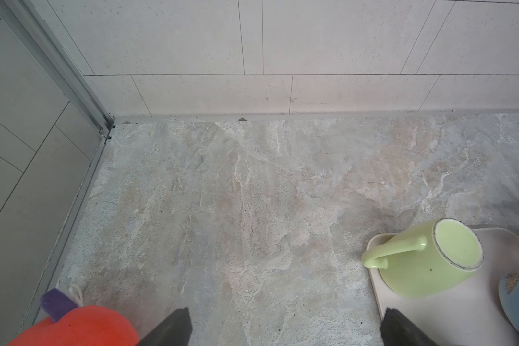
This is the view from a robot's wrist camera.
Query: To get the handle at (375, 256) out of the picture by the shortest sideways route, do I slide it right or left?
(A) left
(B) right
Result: (B) right
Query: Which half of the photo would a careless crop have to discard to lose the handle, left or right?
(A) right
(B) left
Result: (A) right
